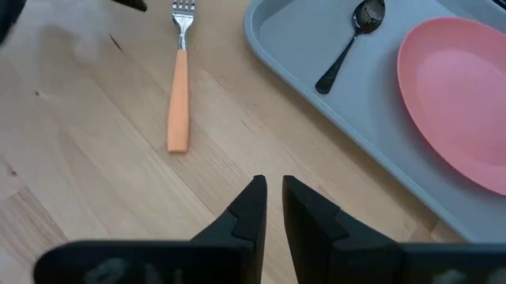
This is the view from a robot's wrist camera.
Relative to the end effector, the fork falls on the left.
With respect to the gripper tips, the lateral displacement of the dark spoon is 137 millimeters to the right.
I need to move sideways to line up with the plate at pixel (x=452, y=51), and the move is 262 millimeters to the right.
